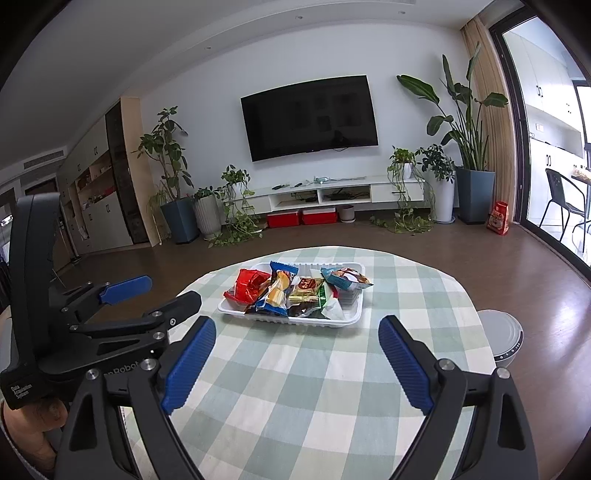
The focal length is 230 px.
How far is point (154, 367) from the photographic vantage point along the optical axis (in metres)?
0.07

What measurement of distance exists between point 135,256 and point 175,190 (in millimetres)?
1057

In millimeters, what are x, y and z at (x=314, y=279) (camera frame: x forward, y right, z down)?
(412, 32, 44)

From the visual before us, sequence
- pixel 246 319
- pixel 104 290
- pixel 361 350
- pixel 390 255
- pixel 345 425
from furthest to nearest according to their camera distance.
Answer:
pixel 390 255, pixel 246 319, pixel 361 350, pixel 345 425, pixel 104 290

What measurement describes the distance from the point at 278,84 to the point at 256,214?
1.52 m

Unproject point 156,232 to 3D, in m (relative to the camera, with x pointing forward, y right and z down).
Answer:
(2.727, -1.977, -0.325)

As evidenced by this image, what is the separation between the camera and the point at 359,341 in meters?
0.31

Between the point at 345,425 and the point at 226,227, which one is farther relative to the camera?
the point at 226,227

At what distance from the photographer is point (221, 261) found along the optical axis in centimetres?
189.6

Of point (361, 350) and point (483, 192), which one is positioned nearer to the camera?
point (361, 350)

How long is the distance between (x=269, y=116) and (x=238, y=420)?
99.65 inches

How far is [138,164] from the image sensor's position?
7.824 ft

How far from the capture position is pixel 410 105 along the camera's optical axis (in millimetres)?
1822

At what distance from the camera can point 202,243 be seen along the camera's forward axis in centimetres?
242.3

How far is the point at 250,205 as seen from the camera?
88.71 inches

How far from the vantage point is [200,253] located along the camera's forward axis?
2.16m

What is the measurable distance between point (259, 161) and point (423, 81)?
2151 millimetres

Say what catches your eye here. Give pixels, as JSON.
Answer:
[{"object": "round white robot vacuum", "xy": [504, 338]}]
